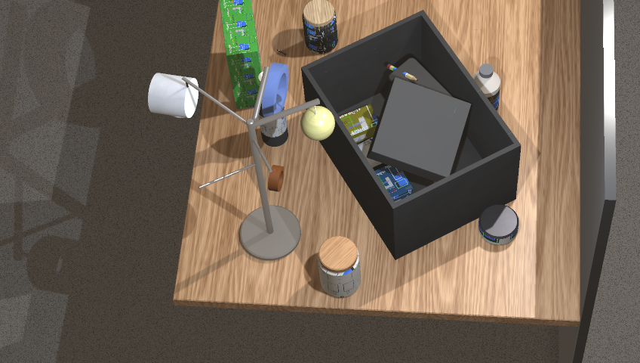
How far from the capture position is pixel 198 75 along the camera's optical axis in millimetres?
4249

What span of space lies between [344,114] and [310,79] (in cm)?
23.1

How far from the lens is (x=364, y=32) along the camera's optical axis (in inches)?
138.87

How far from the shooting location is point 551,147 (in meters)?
3.335

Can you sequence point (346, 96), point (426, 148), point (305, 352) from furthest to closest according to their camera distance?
point (305, 352)
point (346, 96)
point (426, 148)

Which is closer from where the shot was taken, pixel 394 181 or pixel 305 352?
pixel 394 181

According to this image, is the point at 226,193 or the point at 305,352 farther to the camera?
the point at 305,352

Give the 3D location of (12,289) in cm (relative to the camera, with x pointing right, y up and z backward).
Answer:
(-80.1, -28.0, -393.8)

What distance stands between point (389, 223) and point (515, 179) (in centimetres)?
29.8

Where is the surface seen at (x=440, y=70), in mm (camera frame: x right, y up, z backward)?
(265, 243, -3322)

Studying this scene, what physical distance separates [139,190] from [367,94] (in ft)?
2.992

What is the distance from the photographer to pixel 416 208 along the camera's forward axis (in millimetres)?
3077

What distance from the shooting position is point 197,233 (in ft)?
10.760

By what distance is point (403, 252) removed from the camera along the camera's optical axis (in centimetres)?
320.7

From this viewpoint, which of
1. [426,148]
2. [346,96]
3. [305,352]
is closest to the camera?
[426,148]

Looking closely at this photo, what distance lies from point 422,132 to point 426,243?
25.3 cm

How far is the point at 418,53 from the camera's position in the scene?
3.383m

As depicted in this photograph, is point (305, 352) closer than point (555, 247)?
No

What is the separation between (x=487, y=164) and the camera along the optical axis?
308.0cm

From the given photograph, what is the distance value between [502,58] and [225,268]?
81.0 cm

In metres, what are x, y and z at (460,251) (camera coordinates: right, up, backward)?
(0.298, -0.149, -3.217)

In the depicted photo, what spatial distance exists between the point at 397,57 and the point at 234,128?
1.314ft

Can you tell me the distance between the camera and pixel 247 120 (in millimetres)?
2883
